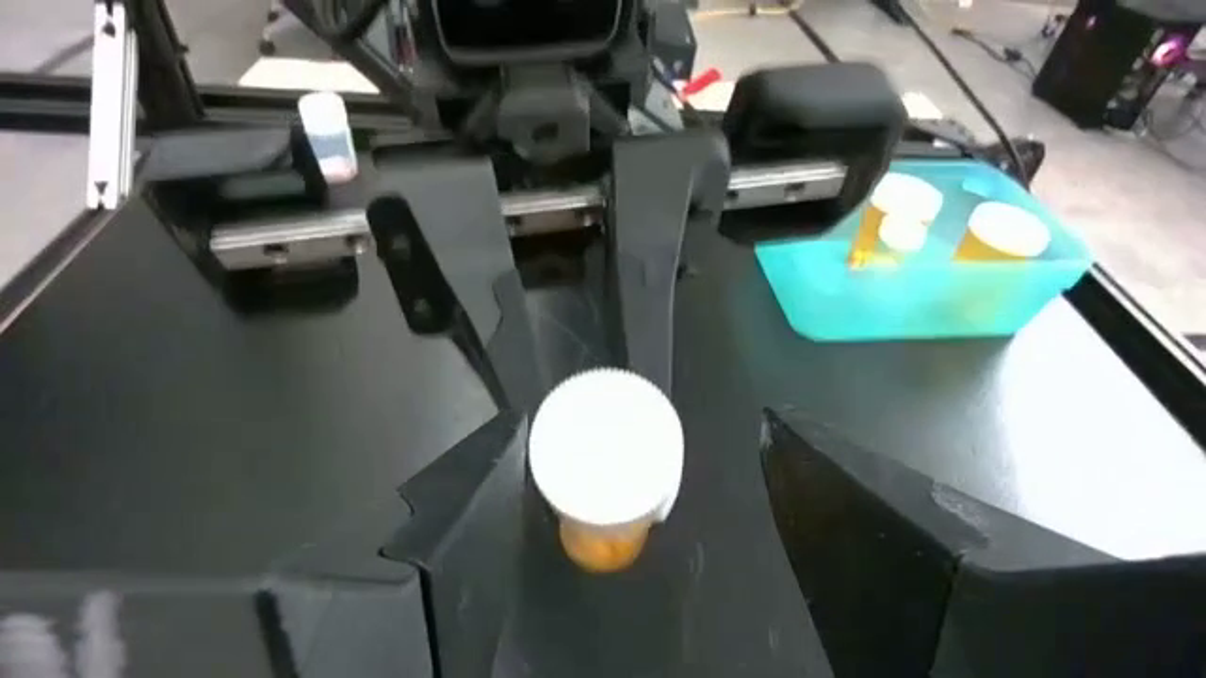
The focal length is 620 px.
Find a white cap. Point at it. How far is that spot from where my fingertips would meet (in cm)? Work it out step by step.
Where the fingertips would meet: at (659, 439), depth ≈ 10.9 cm
White cap: at (605, 443), depth ≈ 10.2 cm
Forward = object depth − fingertip depth = 10.2 − 10.9 = -0.7 cm
Right of the fingertips ≈ -0.9 cm
Down from the fingertips ≈ 0.0 cm
Straight-line distance = √(forward² + right² + down²) = √((-0.7)² + (-0.9)² + 0.0²) = 1.1 cm
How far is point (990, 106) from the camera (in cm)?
284.1
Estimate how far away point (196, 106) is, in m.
0.514
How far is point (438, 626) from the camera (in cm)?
6.1
